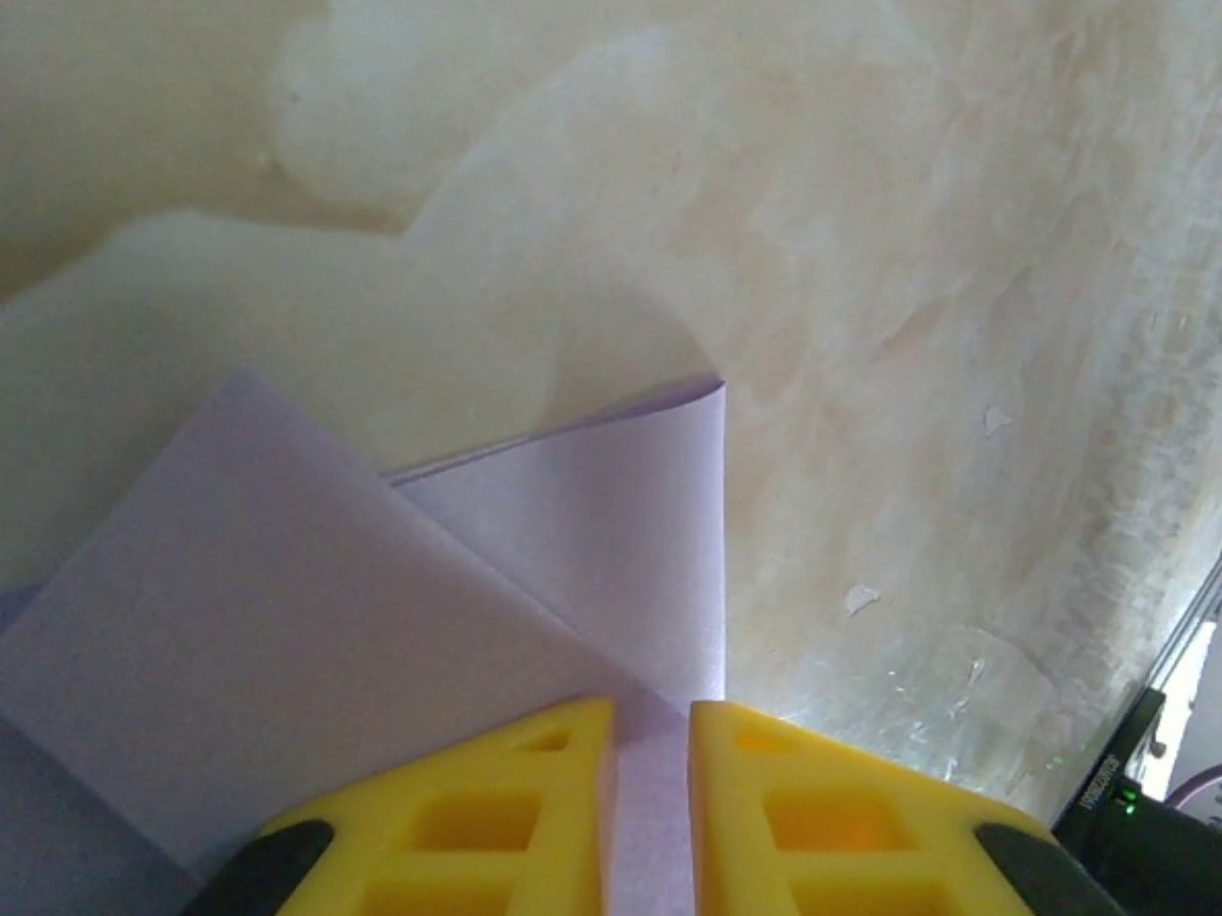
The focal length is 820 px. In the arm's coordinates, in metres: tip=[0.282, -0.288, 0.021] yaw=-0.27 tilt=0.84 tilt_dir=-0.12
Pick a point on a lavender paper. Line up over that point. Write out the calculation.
Lavender paper: pixel (393, 602)
Spot straight below the gripper: (626, 723)
Gap right in the picture ≈ -0.027 m
Gap up in the picture ≈ 0.028 m
Picture right, in the arm's axes = (cos(yaw), sin(yaw)) = (cos(-0.27), sin(-0.27)) = (0.964, -0.267)
Picture up, in the arm's axes = (-sin(yaw), cos(yaw)) = (0.267, 0.964)
Move = gap right × picture right + gap up × picture up = -0.027 × (0.964, -0.267) + 0.028 × (0.267, 0.964) = (-0.019, 0.034) m
Target = tip + move = (0.282, -0.288) + (-0.019, 0.034) = (0.263, -0.254) m
Distance to move = √((-0.019)² + 0.034²) = 0.039 m
Lined up before moving (within 0.02 m)? 0.039 ≥ 0.02, so no
